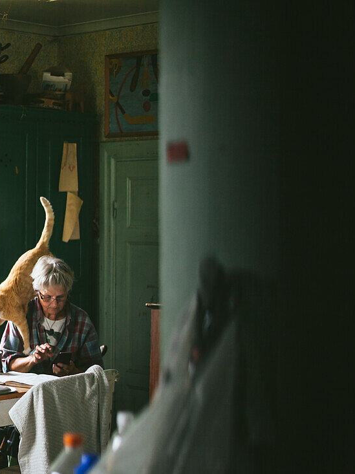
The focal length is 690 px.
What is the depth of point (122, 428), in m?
0.812
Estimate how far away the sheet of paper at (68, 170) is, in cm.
458.6
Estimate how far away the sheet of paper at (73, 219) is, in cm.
460.9
